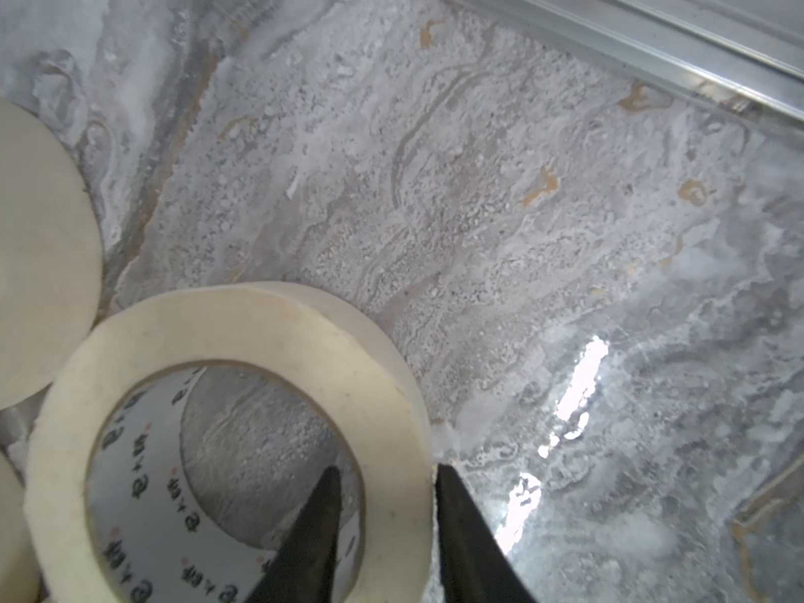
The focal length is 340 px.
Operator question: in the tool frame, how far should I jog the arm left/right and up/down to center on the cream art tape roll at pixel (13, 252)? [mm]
Left by 116 millimeters, up by 53 millimeters.
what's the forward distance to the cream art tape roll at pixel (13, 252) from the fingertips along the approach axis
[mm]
34 millimeters.
